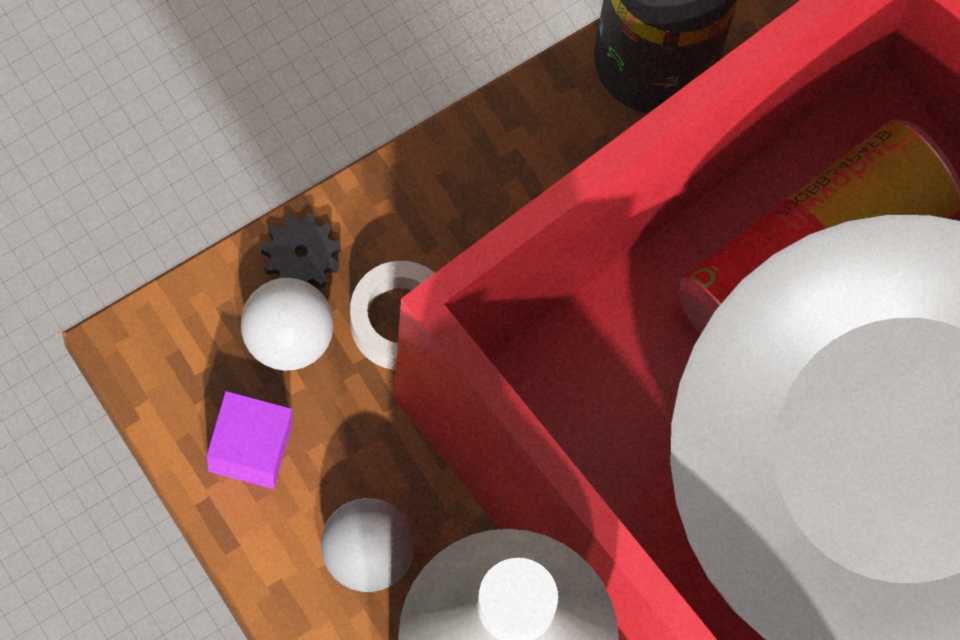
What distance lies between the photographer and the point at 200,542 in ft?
6.07

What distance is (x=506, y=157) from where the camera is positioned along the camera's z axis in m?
1.91

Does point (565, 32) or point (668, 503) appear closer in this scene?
point (668, 503)

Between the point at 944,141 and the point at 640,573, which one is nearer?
the point at 640,573

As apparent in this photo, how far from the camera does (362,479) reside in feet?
6.10

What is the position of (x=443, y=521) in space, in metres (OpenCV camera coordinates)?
(-0.017, 0.093, 1.856)

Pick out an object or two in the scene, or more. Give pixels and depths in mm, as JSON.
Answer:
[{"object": "cube", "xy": [249, 440], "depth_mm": 1831}, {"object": "gear", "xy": [305, 241], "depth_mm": 1882}]

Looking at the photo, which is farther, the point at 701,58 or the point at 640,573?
the point at 701,58

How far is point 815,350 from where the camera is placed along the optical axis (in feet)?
5.70

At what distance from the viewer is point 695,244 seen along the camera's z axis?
1.89 m

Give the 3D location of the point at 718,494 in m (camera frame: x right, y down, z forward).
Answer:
(0.103, 0.075, 1.734)

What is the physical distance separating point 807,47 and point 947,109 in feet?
0.45

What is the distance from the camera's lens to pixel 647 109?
1.91 meters

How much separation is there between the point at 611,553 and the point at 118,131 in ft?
4.12

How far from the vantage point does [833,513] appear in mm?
1733

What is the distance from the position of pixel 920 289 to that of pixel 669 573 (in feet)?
0.68

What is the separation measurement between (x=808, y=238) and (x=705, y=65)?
0.17 m

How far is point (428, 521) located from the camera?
185.6cm
